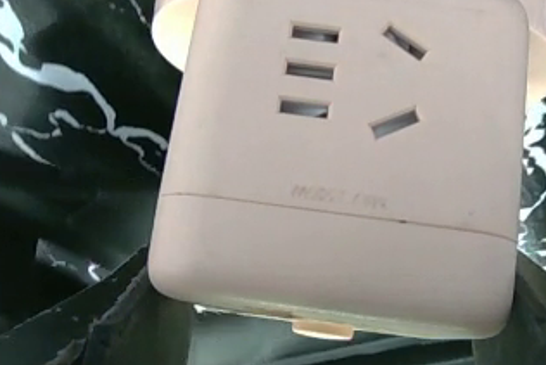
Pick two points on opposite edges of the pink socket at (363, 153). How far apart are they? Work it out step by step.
Actual size ≈ 6.4 cm
Endpoints: (173, 129), (521, 174)
Size in pixels = √((521 - 173)² + (174 - 129)²) = 351 px
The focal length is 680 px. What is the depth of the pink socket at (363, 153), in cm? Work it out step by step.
Depth = focal length · actual size / size in pixels = 680 · 6.4 / 351 = 12.4 cm
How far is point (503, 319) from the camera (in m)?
0.119
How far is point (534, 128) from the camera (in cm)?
23.7
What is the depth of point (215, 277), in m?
0.111
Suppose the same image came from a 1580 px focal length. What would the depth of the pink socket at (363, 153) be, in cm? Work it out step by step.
Depth = focal length · actual size / size in pixels = 1580 · 6.4 / 351 = 28.8 cm
